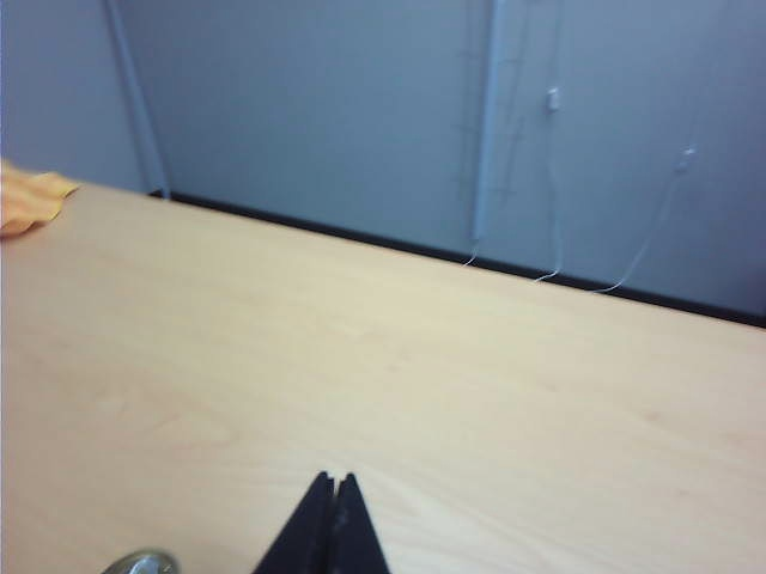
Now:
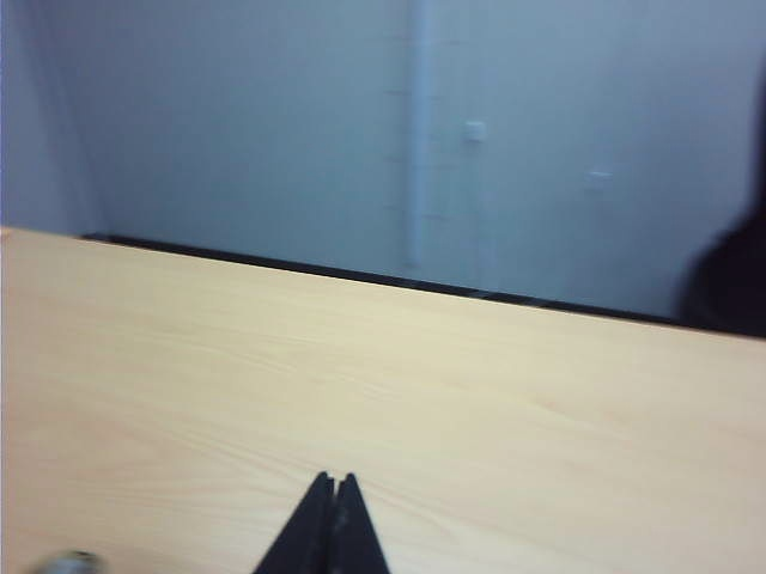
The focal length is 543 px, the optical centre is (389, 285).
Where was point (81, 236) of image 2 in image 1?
[150, 194]
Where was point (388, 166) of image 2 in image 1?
[455, 135]
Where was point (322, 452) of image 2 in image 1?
[397, 446]
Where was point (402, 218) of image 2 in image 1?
[466, 189]
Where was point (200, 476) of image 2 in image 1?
[269, 461]
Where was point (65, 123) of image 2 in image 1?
[134, 80]
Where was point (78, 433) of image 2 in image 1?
[146, 403]
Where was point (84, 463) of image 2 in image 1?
[151, 436]
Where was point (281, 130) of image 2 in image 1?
[347, 93]
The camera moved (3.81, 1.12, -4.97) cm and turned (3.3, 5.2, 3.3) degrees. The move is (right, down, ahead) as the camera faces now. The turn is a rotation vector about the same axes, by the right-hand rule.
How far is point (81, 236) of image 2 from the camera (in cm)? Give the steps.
In image 1: (150, 194)
Lens distortion: small
Without the rotation = (150, 194) rotated by (-3.3, -5.2, -3.3) degrees = (86, 238)
Disparity in x = 86 - 81 = 5 px, too small to triangulate
Depth by eye ~ 281.3 cm
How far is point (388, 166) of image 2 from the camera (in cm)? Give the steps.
In image 1: (455, 135)
Lens distortion: small
Without the rotation = (455, 135) rotated by (-3.3, -5.2, -3.3) degrees = (397, 167)
Disparity in x = 397 - 388 = 9 px, too small to triangulate
Depth by eye ~ 223.8 cm
